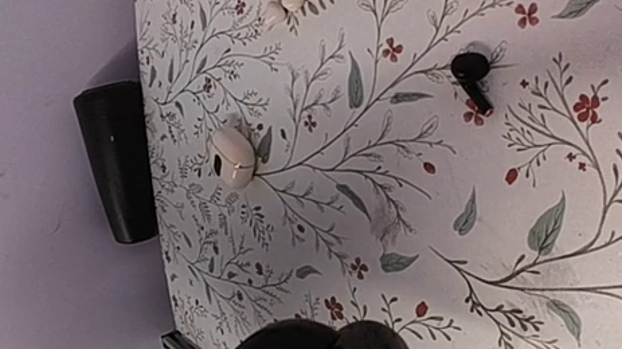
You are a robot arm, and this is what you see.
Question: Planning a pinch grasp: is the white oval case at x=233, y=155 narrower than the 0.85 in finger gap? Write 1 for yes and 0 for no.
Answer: 0

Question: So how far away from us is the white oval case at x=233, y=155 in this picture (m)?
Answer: 0.36 m.

